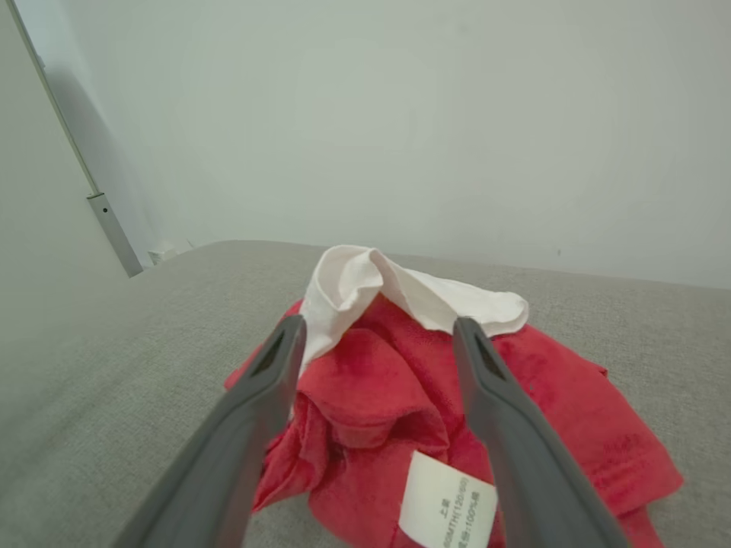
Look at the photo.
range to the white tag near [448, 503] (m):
0.121
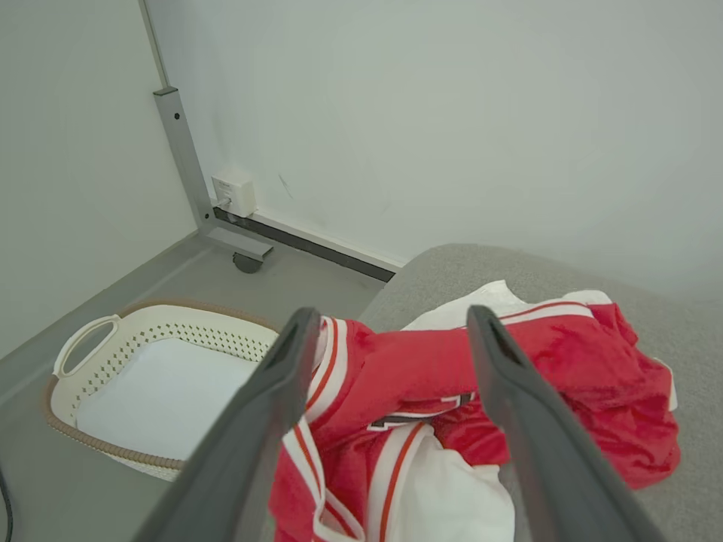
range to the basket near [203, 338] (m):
0.625
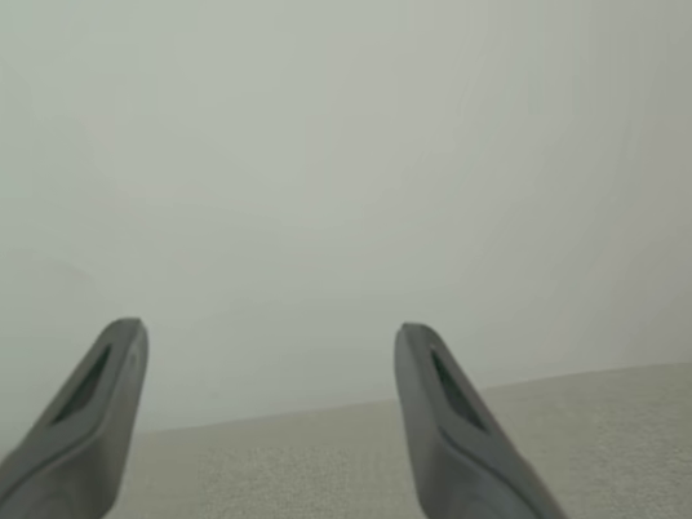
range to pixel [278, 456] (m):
0.415
